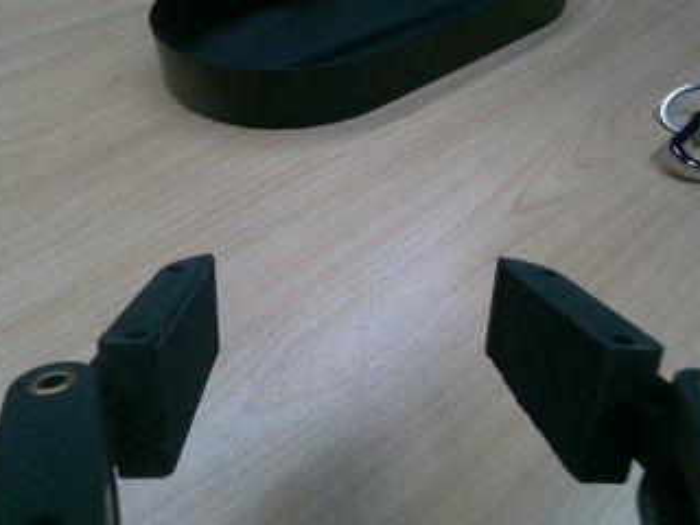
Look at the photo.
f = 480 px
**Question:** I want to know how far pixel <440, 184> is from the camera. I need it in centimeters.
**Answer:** Seen from the camera, pixel <440, 184> lies at a depth of 21cm.

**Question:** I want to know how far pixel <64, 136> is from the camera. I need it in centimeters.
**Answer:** Seen from the camera, pixel <64, 136> lies at a depth of 23cm.

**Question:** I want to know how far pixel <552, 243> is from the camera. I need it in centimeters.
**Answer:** Seen from the camera, pixel <552, 243> lies at a depth of 19cm.

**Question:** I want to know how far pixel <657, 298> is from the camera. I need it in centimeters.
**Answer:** Seen from the camera, pixel <657, 298> lies at a depth of 17cm.

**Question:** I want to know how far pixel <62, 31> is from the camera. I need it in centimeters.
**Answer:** Seen from the camera, pixel <62, 31> lies at a depth of 31cm.

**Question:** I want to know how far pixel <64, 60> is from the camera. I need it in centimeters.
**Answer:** Seen from the camera, pixel <64, 60> lies at a depth of 28cm.

